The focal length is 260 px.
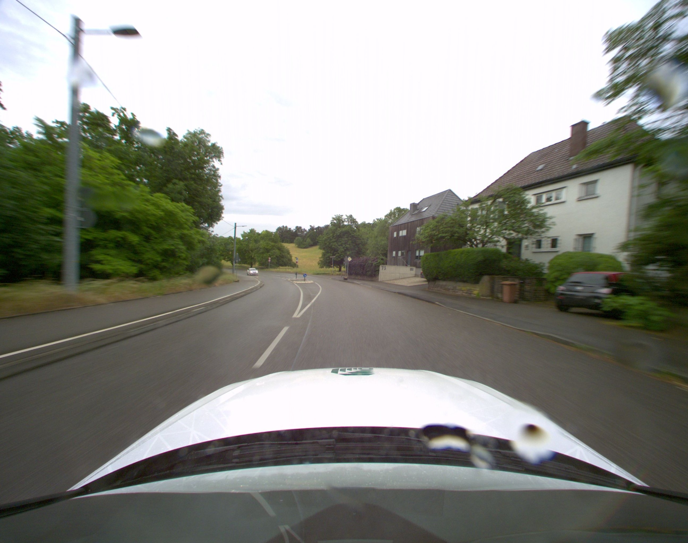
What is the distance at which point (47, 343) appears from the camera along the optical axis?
462cm

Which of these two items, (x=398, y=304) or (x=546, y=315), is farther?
(x=398, y=304)

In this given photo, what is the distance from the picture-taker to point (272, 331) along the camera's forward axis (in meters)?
6.56

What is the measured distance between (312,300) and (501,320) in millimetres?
8642

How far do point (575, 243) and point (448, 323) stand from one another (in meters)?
12.3

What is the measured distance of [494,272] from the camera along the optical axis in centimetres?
1278

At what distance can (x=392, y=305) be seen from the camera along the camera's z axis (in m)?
11.3

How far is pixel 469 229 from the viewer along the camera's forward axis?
16.2 m

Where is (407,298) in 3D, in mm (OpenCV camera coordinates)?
(3196, 1543, 14058)

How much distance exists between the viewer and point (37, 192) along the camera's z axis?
29.8ft

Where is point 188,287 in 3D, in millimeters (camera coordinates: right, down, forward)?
(-9478, 1017, 15164)

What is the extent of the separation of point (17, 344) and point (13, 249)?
7.65 metres

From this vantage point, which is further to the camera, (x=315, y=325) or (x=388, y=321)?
(x=388, y=321)

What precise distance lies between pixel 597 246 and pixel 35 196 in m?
24.6

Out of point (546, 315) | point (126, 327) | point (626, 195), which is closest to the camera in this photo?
point (126, 327)

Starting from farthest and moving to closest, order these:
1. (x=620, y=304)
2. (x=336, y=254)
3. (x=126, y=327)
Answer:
(x=336, y=254) → (x=620, y=304) → (x=126, y=327)

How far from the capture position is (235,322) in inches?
305

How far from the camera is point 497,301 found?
11.5 m

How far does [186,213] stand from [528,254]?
2229 cm

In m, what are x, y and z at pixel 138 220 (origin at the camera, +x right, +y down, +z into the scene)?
(-10.31, -2.42, 12.65)

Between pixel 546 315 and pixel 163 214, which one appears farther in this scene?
pixel 163 214

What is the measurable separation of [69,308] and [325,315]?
25.1 feet

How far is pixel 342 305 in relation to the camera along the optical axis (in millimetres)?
11572
